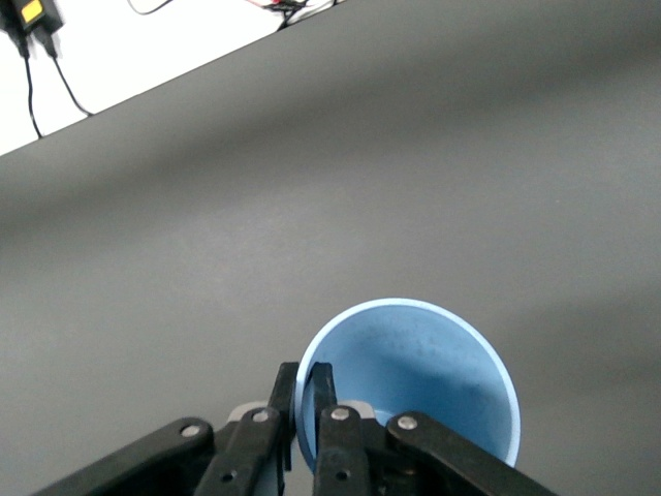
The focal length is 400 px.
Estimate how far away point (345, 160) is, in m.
0.507
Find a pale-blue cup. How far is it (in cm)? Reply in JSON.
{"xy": [413, 377], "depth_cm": 19.2}
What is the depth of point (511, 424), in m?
0.144
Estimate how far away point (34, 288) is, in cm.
61.0
